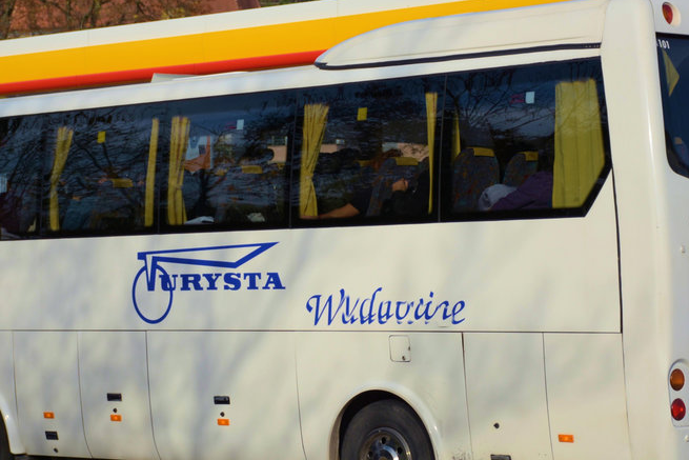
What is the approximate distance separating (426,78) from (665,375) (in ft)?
9.11

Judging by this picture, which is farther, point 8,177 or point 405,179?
point 8,177

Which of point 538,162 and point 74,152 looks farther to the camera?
point 74,152

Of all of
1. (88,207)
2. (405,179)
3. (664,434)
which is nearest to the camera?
(664,434)

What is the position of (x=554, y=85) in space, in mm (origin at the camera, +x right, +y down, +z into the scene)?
(1348, -924, 9515)

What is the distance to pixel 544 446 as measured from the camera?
370 inches

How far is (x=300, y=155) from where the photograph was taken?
1093 cm

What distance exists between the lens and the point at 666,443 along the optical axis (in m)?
8.75

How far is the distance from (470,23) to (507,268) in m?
1.72

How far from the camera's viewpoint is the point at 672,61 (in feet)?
30.3

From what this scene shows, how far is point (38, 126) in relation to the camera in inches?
506

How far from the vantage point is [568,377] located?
927 centimetres

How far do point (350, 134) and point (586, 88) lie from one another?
6.63 ft

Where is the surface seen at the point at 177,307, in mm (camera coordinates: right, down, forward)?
(-1323, 616, 11668)

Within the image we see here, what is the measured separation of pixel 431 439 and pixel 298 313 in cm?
149

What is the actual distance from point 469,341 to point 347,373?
107cm

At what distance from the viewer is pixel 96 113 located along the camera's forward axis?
1245cm

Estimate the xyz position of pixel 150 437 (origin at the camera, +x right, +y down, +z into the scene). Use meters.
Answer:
(-1.56, 1.67, 11.88)

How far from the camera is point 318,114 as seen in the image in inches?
430

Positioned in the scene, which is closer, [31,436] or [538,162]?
[538,162]

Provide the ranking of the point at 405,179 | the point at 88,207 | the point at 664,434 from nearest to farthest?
the point at 664,434, the point at 405,179, the point at 88,207

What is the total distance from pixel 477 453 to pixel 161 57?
17843mm

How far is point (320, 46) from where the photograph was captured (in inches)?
943
